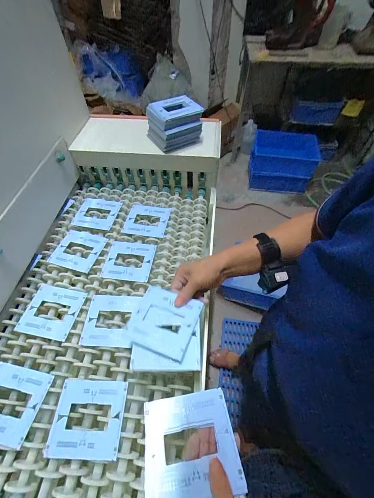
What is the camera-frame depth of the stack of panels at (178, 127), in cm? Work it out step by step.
Edges: (173, 97), (173, 151)
Real size across the view: about 14.9 cm
Size in the image = 151 - 97 = 54 px
Focal length: about 240 px
Depth = focal length * real size / size in the image = 240 * 14.9 / 54 = 66.2 cm
